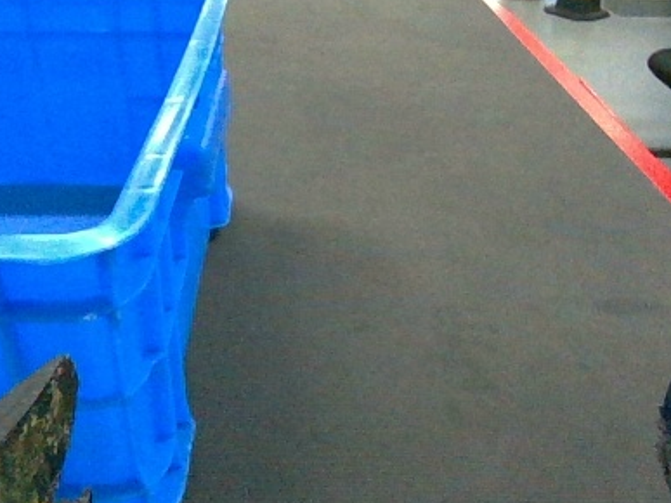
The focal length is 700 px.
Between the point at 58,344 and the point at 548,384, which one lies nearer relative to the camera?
the point at 58,344

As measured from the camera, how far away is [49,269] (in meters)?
0.229

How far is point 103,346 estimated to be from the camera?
0.827 feet

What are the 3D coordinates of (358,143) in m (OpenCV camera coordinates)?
(0.022, -0.110, 0.701)

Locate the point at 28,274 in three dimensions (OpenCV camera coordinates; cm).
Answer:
(-10.4, 0.8, 22.9)

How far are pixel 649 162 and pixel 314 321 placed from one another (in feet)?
1.366

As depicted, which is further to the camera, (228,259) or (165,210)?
(228,259)

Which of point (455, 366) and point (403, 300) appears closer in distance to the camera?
point (455, 366)

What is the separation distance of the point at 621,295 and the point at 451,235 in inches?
5.14

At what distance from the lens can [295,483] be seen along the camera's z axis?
353 mm

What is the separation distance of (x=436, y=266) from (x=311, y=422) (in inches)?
7.11

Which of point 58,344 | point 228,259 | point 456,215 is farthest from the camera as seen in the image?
point 456,215

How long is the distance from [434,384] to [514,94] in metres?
0.523

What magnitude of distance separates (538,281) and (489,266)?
0.118ft

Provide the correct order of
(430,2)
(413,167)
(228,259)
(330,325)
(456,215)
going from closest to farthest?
(330,325), (228,259), (456,215), (413,167), (430,2)

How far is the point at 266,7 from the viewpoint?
1.133 m

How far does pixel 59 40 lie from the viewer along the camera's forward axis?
0.489m

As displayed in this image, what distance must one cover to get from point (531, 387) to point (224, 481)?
0.187m

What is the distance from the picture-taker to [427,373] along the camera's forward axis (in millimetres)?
423

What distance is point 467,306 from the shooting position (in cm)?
48.0

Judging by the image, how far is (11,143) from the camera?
53.5 centimetres

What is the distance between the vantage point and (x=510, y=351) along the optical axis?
17.48 inches

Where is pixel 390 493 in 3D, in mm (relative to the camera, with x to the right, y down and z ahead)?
(27, 120, 350)
